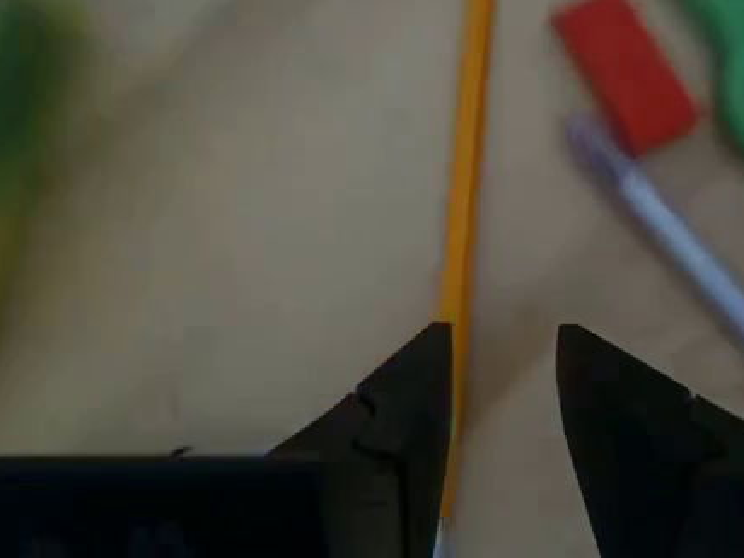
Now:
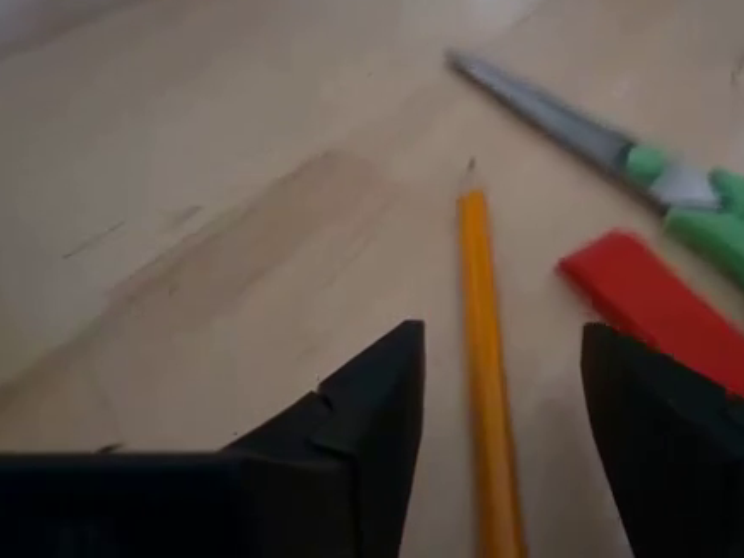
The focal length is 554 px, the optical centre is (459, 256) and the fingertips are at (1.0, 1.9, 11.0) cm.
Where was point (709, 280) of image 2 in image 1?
[680, 34]
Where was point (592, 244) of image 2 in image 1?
[583, 1]
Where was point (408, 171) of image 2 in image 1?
out of view
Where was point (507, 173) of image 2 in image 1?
out of view
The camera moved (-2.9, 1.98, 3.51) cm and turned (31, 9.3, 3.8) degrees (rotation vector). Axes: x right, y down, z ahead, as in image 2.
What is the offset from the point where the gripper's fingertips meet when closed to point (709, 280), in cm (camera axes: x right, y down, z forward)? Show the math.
Same point in image 1: (680, 34)
Lens distortion: small
With the camera's turn undone = (680, 34) rotated by (-31, -9.3, -3.8) degrees = (565, 339)
Shift in x = 565 - 709 = -144 px
Pixels from centre = 565 - 459 = 106 px
Depth = (focal length * move right - pixels from centre * move ahead) / shift = (554 * (-2.9) - 106 * 3.51) / (-144) = (-1606.6 - 372.06) / (-144) = -1978.66 / (-144) = 13.7 cm
Right of the camera = (x - centre x) * depth / focal length = (709 - 459) * 13.7 / 554 = 6.2 cm
Down from the camera = (y - centre y) * depth / focal length = (280 - 256) * 13.7 / 554 = 0.6 cm
Offset = (right, down, depth) - fingertips = (6.2, 0.6, 13.7) - (1.0, 1.9, 11.0) = (5.2, -1.3, 2.7) cm
Between the fingers? no
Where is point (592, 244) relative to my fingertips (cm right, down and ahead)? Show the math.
Same point in image 1: (583, 1)
Lens distortion: small
With the camera's turn undone = (583, 1) rotated by (-31, -9.3, -3.8) degrees = (477, 315)
Shift in x = 477 - 592 = -115 px
Pixels from centre = 477 - 459 = 18 px
Depth = (focal length * move right - pixels from centre * move ahead) / shift = (554 * (-2.9) - 18 * 3.51) / (-115) = (-1606.6 - 63.18) / (-115) = -1669.78 / (-115) = 14.5 cm
Right of the camera = (x - centre x) * depth / focal length = (592 - 459) * 14.5 / 554 = 3.5 cm
Down from the camera = (y - centre y) * depth / focal length = (244 - 256) * 14.5 / 554 = -0.3 cm
Offset = (right, down, depth) - fingertips = (3.5, -0.3, 14.5) - (1.0, 1.9, 11.0) = (2.5, -2.2, 3.5) cm
Between the fingers? no
